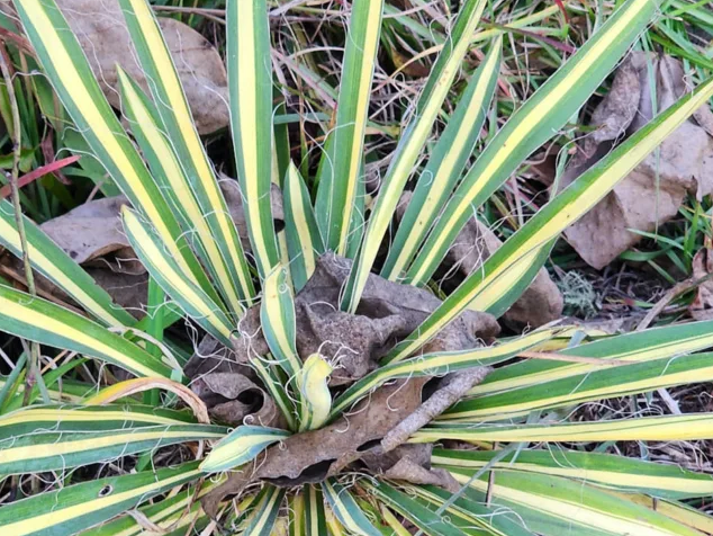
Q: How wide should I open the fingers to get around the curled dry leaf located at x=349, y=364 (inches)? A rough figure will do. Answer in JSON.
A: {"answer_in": 4}
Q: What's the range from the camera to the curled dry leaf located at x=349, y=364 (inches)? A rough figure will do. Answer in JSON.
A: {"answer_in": 30}
